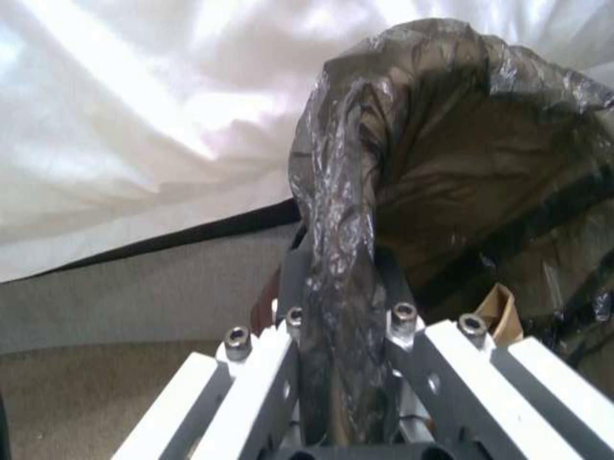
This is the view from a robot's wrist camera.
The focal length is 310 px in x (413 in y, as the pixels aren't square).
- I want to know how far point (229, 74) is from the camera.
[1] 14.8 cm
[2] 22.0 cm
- [2]
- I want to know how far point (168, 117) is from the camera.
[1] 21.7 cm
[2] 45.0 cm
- [1]
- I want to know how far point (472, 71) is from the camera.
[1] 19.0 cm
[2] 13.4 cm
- [2]
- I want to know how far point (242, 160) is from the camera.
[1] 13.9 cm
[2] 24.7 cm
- [2]
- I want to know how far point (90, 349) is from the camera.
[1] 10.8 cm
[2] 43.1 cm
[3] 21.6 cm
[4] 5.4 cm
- [2]
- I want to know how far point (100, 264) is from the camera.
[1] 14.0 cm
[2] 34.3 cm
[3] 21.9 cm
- [2]
